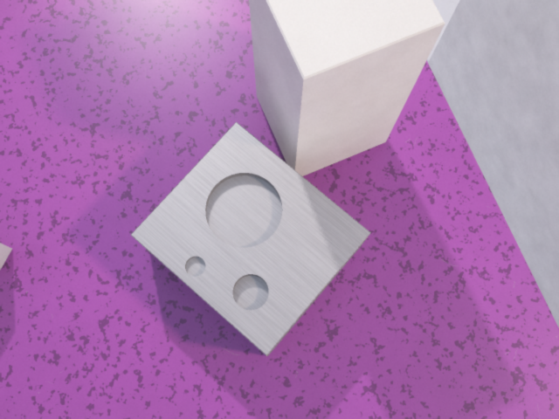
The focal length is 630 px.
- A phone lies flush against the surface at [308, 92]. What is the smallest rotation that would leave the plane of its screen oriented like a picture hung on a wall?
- 0 deg
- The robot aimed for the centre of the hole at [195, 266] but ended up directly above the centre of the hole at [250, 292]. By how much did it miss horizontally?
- 3.5 cm
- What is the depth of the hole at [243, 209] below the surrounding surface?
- 0.6 cm
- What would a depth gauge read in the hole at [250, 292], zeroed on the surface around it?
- 0.6 cm
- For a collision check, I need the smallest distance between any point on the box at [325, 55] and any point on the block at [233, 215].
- 0.8 cm
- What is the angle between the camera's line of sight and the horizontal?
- 77 deg
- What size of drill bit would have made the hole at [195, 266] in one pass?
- 1.2 cm
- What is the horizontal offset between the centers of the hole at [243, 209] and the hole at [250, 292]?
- 4.8 cm
